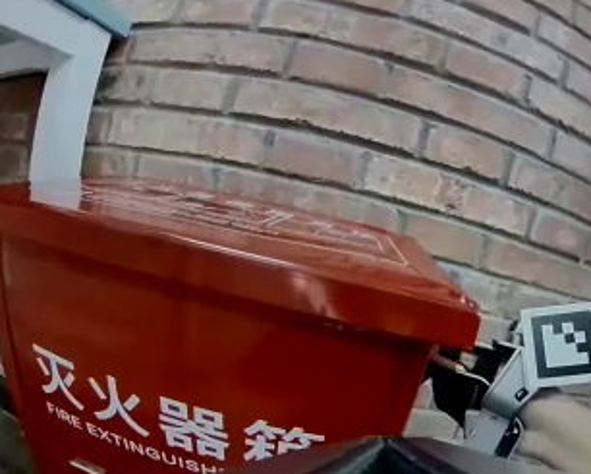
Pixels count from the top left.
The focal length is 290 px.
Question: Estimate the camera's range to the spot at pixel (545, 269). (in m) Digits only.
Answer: 0.318

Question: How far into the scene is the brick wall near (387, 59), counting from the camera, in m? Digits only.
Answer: 0.344

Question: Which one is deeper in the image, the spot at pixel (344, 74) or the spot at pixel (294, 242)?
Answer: spot at pixel (344, 74)

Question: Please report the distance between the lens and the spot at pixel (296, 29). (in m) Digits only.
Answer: 0.362

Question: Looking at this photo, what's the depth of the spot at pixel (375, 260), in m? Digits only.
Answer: 0.156

